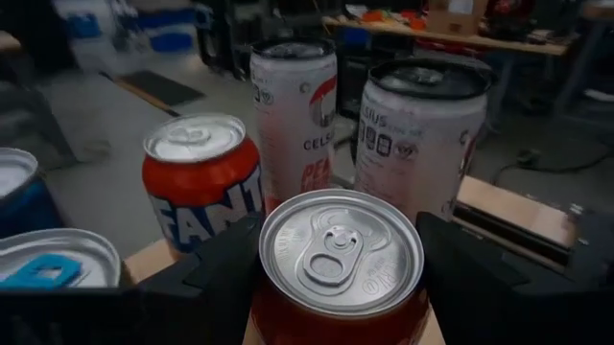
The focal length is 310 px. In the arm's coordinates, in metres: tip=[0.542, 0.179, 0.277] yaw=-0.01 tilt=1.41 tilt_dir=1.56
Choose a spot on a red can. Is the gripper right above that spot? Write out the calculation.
Red can: pixel (341, 264)
Where the gripper would land: (337, 229)
Gap right in the image ≈ -0.001 m
Gap up in the image ≈ -0.019 m
Image right, in the arm's axes = (cos(yaw), sin(yaw)) = (cos(-0.01), sin(-0.01)) = (1.000, -0.010)
Image up, in the arm's axes = (-sin(yaw), cos(yaw)) = (0.010, 1.000)
Move = gap right · image right + gap up · image up = -0.001 · (1.000, -0.010) + (-0.019) · (0.010, 1.000) = (-0.001, -0.019) m
Goal = tip + move = (0.542, 0.179) + (-0.001, -0.019) = (0.541, 0.160) m
Length of the move = √((-0.001)² + (-0.019)²) = 0.019 m
Lined up (within 0.02 m)? 0.019 < 0.02, so yes
